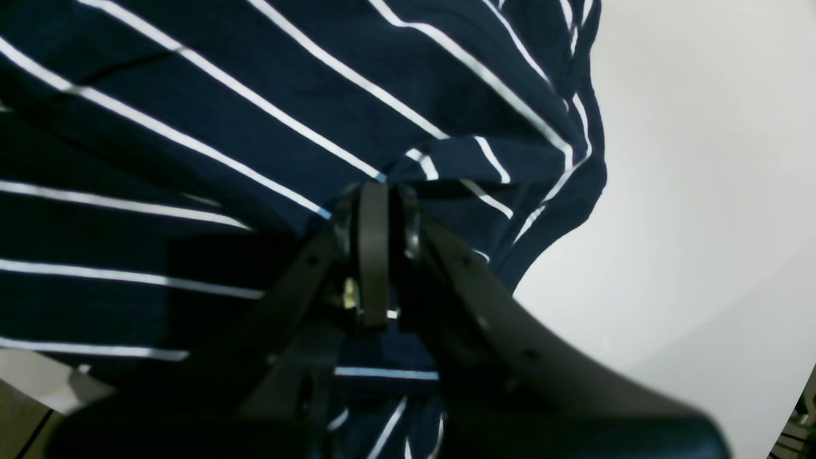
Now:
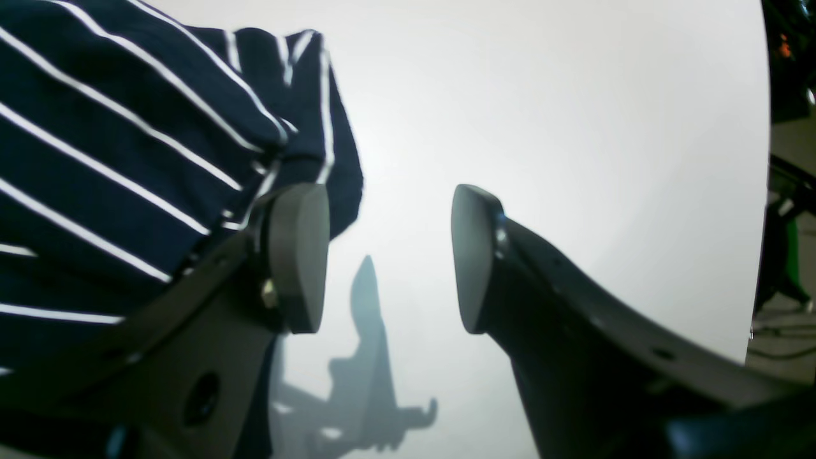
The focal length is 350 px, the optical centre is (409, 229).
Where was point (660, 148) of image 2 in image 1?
[796, 223]
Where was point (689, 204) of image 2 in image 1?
[798, 294]
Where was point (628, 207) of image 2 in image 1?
[739, 276]
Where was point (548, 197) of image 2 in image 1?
[666, 239]
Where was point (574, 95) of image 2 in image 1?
[735, 134]
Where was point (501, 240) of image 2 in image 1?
on the gripper
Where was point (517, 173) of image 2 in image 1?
[646, 201]
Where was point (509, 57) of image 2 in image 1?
[686, 66]
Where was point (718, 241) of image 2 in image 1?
[809, 342]
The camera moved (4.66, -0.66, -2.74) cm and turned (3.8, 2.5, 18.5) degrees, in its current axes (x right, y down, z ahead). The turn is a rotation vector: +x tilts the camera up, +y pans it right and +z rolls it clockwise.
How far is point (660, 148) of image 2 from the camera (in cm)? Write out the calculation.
Match in image 1: (796, 223)
Lens distortion: too large to triangulate
Depth by eye ≈ 29.0 cm
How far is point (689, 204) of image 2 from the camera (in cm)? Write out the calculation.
Match in image 1: (798, 294)
Lens distortion: too large to triangulate
Depth by eye ≈ 30.1 cm
